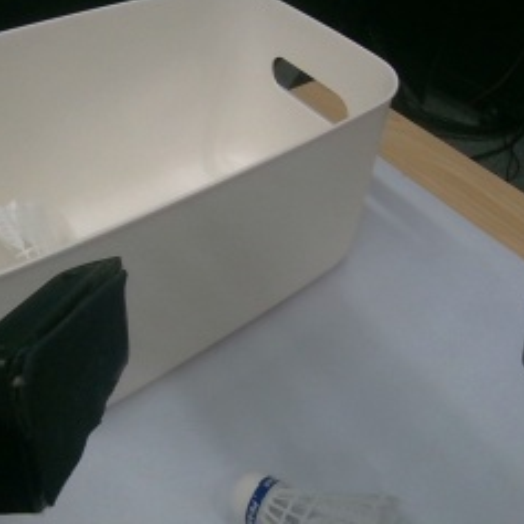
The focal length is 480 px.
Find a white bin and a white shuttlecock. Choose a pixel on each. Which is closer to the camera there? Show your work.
White bin: pixel (107, 116), depth ≈ 35.2 cm
White shuttlecock: pixel (270, 502), depth ≈ 23.1 cm
Comparison: 23.1 < 35.2
Closer to the camera: white shuttlecock
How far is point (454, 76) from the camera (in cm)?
141.2
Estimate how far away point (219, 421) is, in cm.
28.4
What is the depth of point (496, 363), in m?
0.32
